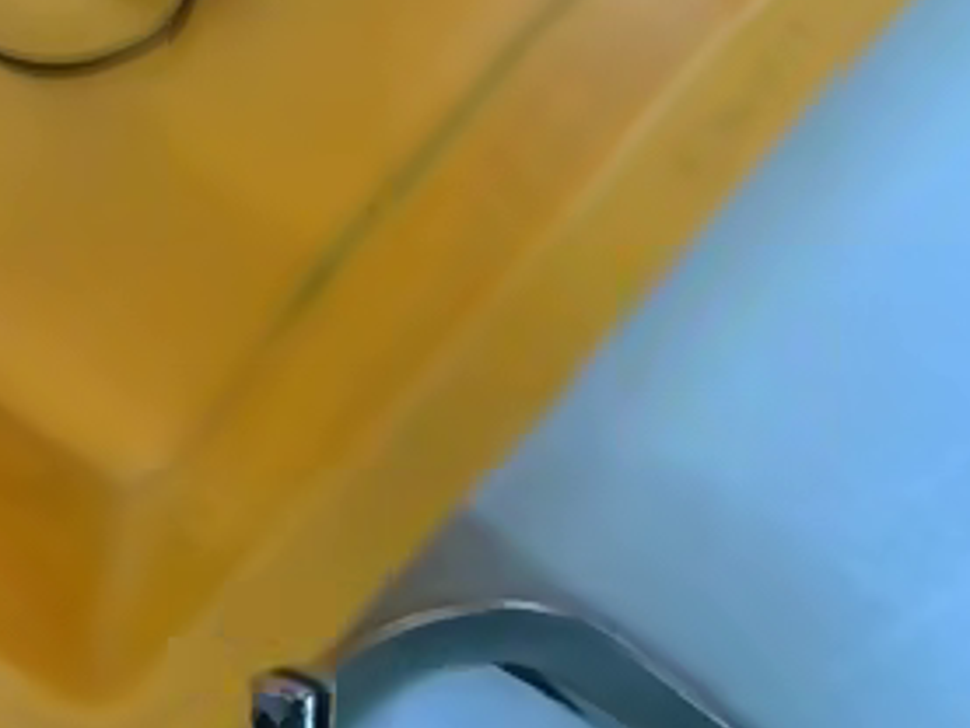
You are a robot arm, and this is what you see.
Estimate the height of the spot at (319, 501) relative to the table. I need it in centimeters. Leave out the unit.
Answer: 6.9
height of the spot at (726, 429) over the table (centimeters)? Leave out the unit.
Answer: 0.0
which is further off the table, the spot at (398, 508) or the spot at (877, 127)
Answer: spot at (398, 508)
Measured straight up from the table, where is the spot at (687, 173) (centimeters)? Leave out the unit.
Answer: 7.0
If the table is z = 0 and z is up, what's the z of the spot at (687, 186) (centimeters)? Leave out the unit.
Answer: 7.0
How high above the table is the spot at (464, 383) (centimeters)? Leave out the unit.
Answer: 7.0
